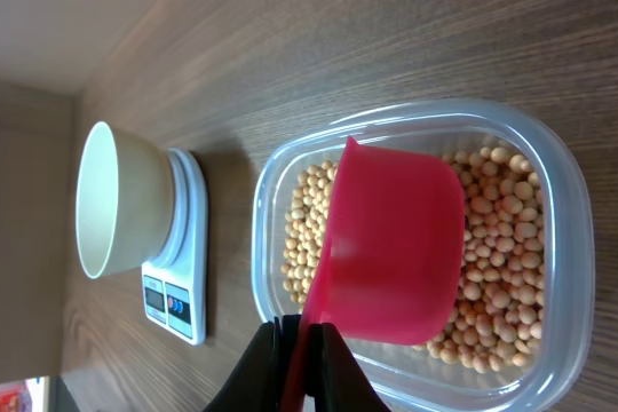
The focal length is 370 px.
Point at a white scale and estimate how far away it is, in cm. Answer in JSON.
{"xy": [174, 270], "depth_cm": 42.3}
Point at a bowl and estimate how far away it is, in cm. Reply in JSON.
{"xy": [438, 126], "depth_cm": 14.5}
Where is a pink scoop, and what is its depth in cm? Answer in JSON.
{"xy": [386, 280], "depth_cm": 12.8}
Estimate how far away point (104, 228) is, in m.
0.461
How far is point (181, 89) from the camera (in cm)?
49.1
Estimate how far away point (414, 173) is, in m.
0.135
